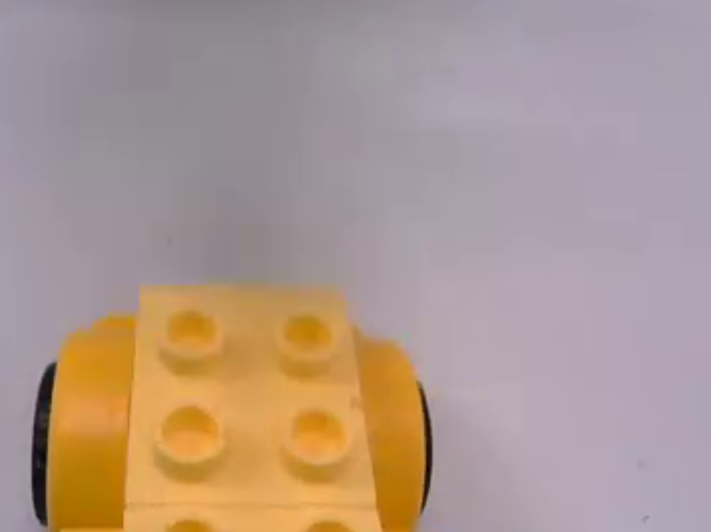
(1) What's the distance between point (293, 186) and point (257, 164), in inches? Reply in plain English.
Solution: Going straight from point (293, 186) to point (257, 164) covers 0.5 in.
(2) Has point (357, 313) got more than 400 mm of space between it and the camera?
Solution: nope
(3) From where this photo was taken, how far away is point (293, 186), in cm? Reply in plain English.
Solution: Measured from the camera, point (293, 186) is 20.2 cm away.
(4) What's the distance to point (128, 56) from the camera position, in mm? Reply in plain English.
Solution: From where the picture was taken, point (128, 56) is about 230 mm away.
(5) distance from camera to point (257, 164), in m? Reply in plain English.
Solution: Point (257, 164) sits 0.205 m from the camera.
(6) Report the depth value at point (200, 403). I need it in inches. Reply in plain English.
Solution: Point (200, 403) sits 3.9 in from the camera.
